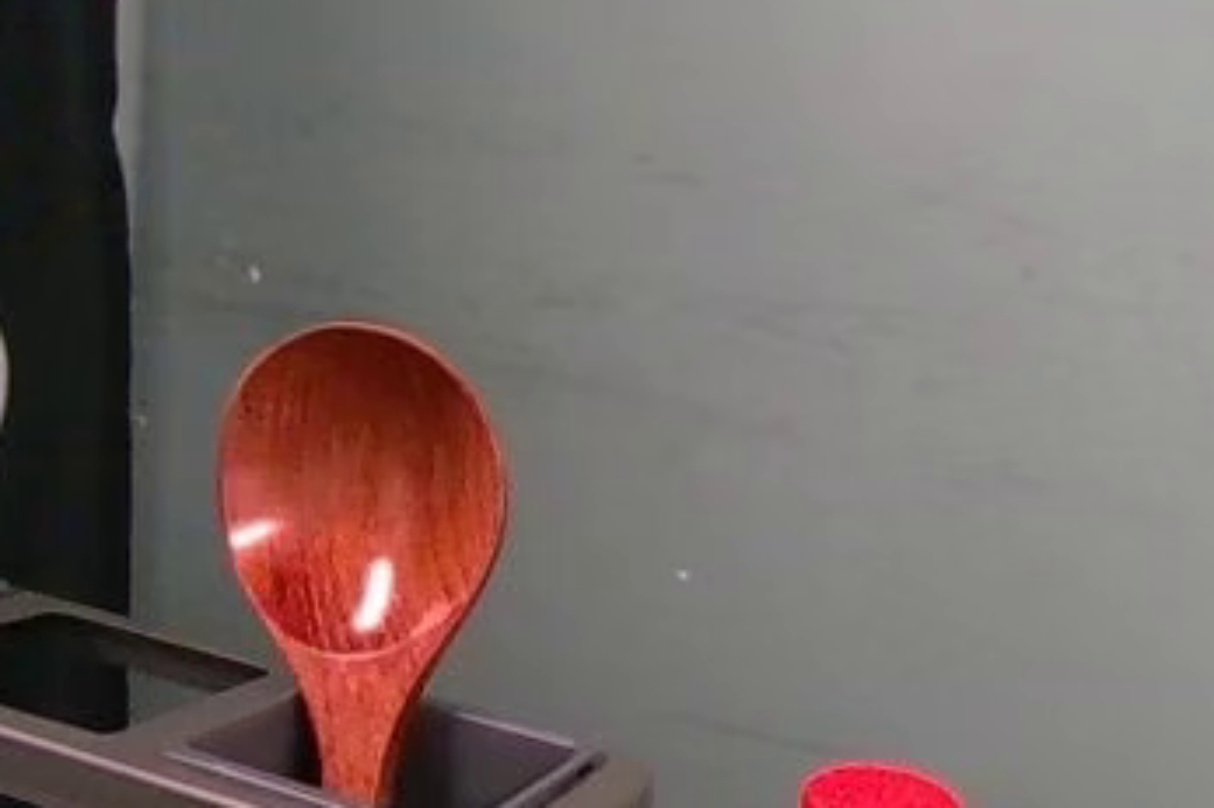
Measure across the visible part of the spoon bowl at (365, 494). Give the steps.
Real span ≈ 5.6 cm
Opposite edges: (253, 605), (505, 500)
Span in the image = √((505 - 253)² + (605 - 500)²) = 273 px
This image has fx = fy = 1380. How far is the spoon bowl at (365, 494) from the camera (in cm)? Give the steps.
Depth = focal length · real span / span in the image = 1380 · 5.6 / 273 = 28.3 cm
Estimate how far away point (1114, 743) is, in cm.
78.1
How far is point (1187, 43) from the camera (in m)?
0.721
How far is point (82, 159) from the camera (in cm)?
88.6
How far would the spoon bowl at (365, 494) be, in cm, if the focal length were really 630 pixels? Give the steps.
Depth = focal length · real span / span in the image = 630 · 5.6 / 273 = 12.9 cm
